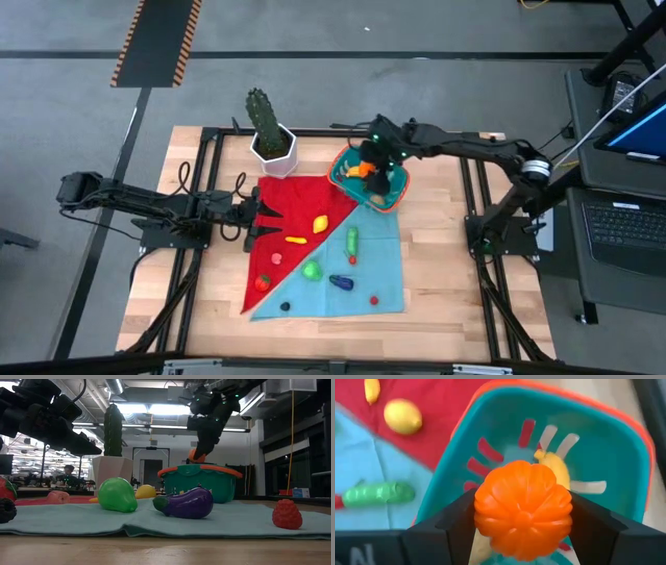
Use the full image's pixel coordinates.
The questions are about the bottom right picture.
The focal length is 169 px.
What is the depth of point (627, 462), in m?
0.152
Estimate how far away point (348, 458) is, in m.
0.243
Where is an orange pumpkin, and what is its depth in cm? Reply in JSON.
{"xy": [522, 510], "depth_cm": 8.3}
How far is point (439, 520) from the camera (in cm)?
6.6
